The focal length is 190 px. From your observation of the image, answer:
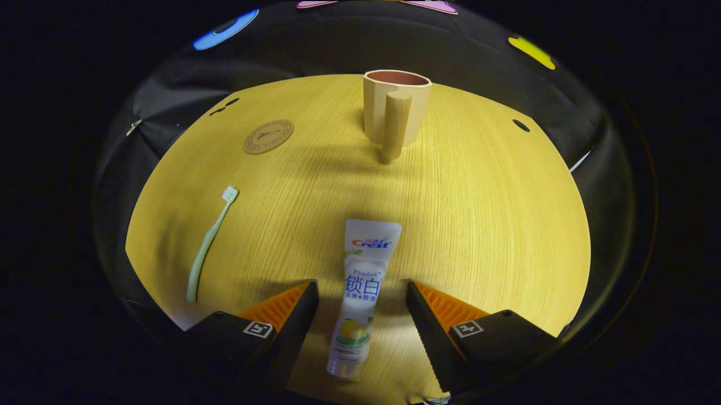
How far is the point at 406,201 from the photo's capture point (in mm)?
186

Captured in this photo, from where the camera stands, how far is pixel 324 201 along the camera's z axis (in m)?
0.189

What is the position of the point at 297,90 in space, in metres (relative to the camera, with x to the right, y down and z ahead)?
(-0.166, -0.344, 0.354)

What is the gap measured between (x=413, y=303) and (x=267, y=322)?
4.16 inches

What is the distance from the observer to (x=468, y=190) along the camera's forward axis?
19.0 centimetres

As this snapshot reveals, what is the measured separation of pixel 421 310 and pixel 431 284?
4.8cm

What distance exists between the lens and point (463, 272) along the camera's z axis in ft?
0.478

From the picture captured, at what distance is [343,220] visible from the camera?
17.8 centimetres

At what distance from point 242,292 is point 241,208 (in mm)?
114

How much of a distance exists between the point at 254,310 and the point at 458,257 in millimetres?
181

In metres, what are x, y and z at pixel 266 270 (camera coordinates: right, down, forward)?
(-0.095, 0.072, 0.153)

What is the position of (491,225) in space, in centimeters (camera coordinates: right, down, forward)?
(14.8, 2.3, 16.7)

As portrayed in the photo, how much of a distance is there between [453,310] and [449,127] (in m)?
0.295

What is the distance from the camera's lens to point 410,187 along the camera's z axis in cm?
19.4

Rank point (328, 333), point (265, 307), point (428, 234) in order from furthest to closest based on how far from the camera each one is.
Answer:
point (428, 234) > point (328, 333) > point (265, 307)

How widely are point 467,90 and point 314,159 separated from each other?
19.60 inches

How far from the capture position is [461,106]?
297mm

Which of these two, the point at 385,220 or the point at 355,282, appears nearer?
the point at 355,282

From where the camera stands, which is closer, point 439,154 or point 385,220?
point 385,220

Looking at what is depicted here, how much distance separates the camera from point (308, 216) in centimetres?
18.1

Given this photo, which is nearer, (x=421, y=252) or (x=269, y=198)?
(x=421, y=252)

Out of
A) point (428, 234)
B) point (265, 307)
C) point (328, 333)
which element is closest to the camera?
point (265, 307)

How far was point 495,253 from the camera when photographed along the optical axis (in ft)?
0.495
